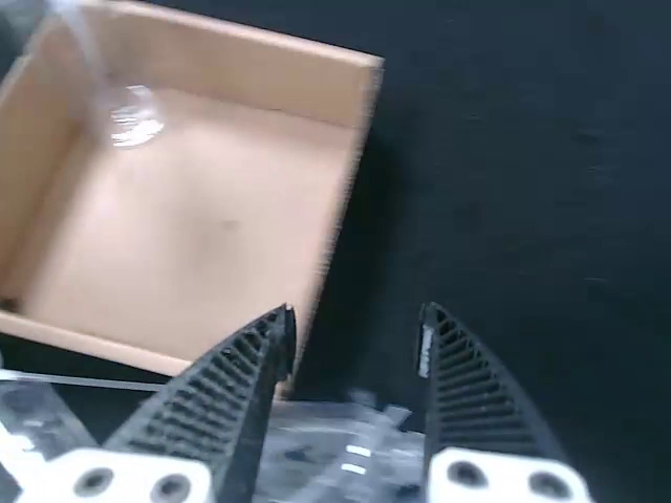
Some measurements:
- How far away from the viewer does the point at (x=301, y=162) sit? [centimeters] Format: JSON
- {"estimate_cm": 24.0}
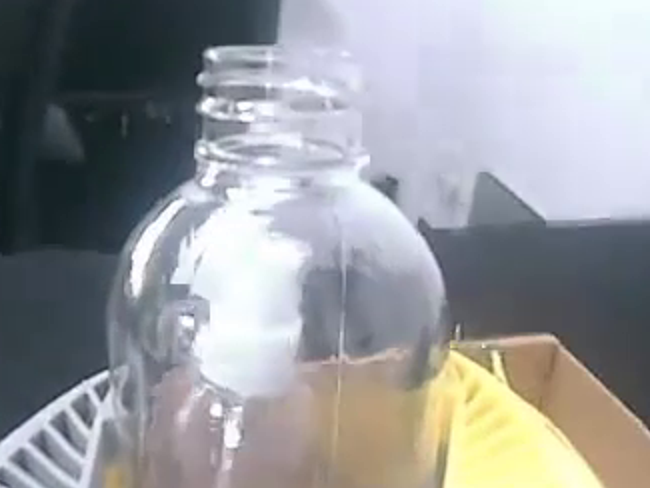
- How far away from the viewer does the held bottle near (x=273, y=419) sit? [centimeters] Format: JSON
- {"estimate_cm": 10.2}
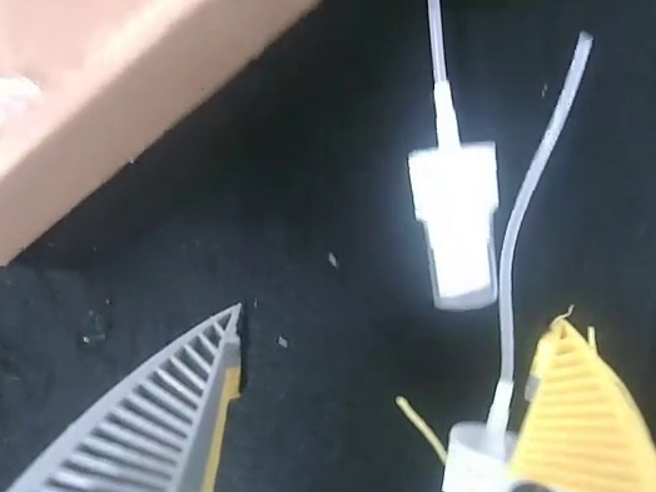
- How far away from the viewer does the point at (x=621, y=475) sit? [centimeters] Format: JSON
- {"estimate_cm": 8.6}
